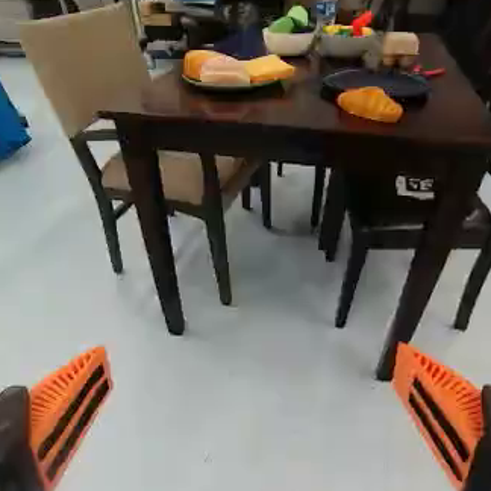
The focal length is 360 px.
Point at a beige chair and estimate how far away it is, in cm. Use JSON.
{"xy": [90, 73], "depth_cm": 99.7}
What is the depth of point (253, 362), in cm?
105.4
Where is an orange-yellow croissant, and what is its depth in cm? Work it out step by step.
Location: (370, 103)
Edge pixels: (335, 98), (402, 108)
Apparent span = √((402 − 335)² + (108 − 98)²) = 68 px
Actual span ≈ 12.5 cm
Distance from the camera = focal length × actual span / apparent span = 360 × 12.5 / 68 = 66.2 cm
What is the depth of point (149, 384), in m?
1.00
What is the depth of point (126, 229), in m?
1.58
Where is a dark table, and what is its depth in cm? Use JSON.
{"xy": [276, 132], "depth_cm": 65.8}
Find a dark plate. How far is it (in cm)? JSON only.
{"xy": [397, 85], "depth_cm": 78.0}
